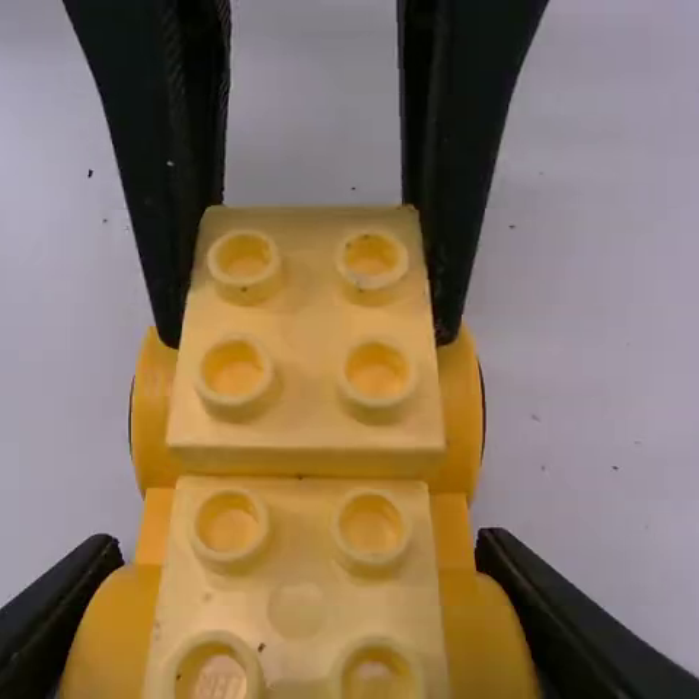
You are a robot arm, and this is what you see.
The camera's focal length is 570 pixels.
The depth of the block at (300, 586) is 0.06 m.
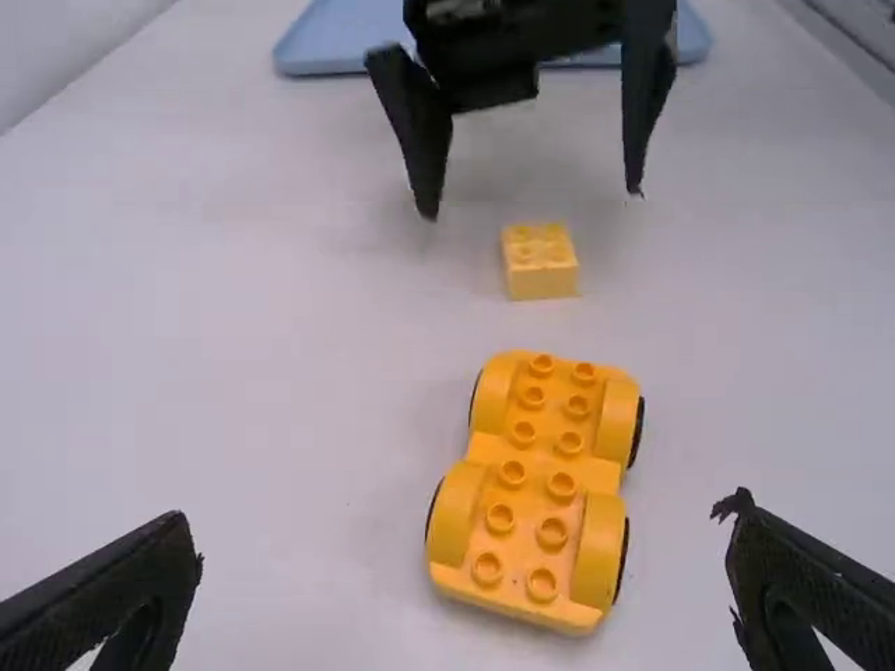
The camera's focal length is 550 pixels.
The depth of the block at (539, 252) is 0.27 m.
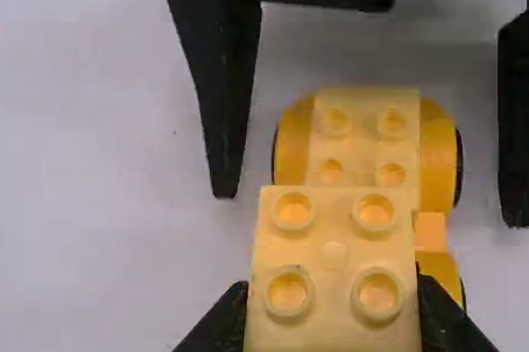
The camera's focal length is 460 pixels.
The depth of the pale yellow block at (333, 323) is 0.08 m.
